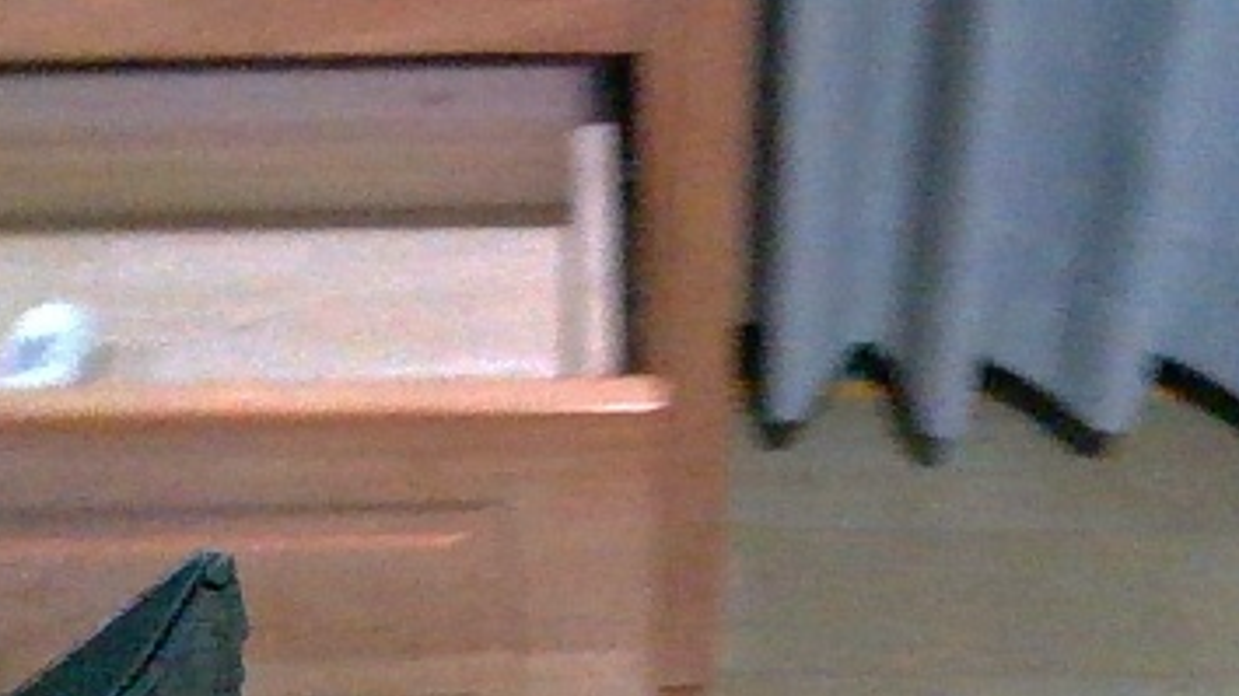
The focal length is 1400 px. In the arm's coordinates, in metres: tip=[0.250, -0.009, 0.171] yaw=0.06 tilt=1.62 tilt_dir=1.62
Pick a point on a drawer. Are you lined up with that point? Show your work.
Drawer: at (96, 557)
Spot straight below the gripper: below the picture
Gap right in the picture ≈ -0.175 m
Gap up in the picture ≈ 0.227 m
Picture right, in the arm's axes = (cos(yaw), sin(yaw)) = (cos(0.06), sin(0.06)) = (0.998, 0.060)
Picture up, in the arm's axes = (-sin(yaw), cos(yaw)) = (-0.060, 0.998)
Move = gap right * picture right + gap up * picture up = -0.175 * (0.998, 0.060) + 0.227 * (-0.060, 0.998) = (-0.188, 0.216) m
Goal = tip + move = (0.250, -0.009) + (-0.188, 0.216) = (0.062, 0.207) m
Length of the move = sqrt((-0.188)^2 + 0.216^2) = 0.286 m
Lined up (within 0.02 m)? 0.286 >= 0.02, so no
